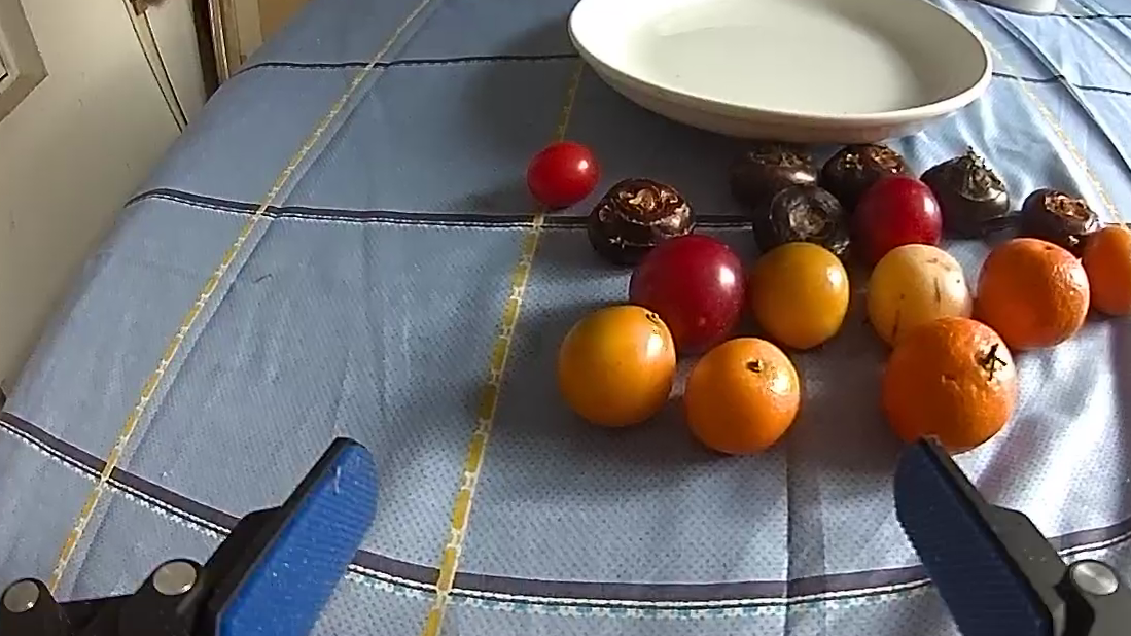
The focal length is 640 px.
gripper aperture needed for the small red tomato seen at <566, 169>?
3 cm.
In this image, which is closer: the small red tomato seen at <566, 169> or the pale yellow fruit seen at <920, 285>?
The pale yellow fruit.
